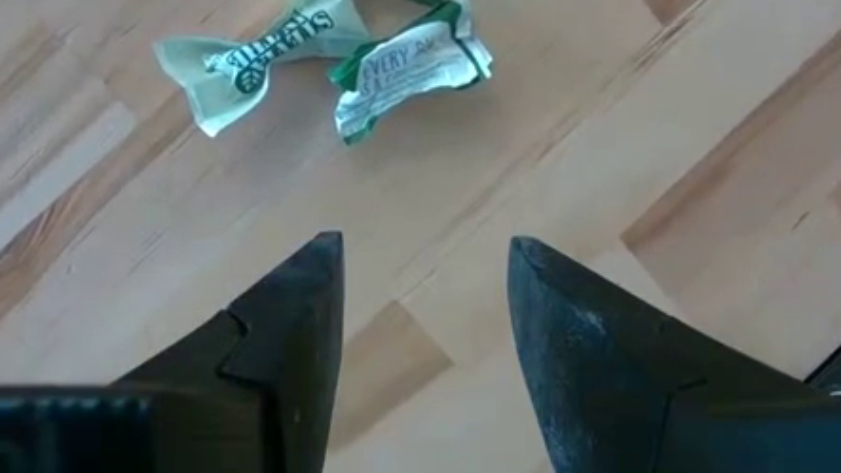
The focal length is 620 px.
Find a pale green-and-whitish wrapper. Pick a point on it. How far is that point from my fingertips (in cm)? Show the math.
Where the fingertips would meet: at (435, 269), depth: about 11.0 cm
Pale green-and-whitish wrapper: at (215, 67), depth: about 17.4 cm
Forward = object depth - fingertip depth = 17.4 - 11.0 = 6.4 cm
Right of the fingertips: about -5.6 cm
Down from the fingertips: about -4.6 cm
Total distance = sqrt(forward^2 + right^2 + down^2) = sqrt(6.4^2 + (-5.6)^2 + (-4.6)^2) = 9.7 cm
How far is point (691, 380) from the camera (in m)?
0.06
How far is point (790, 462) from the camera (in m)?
0.04
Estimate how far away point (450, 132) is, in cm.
19.8
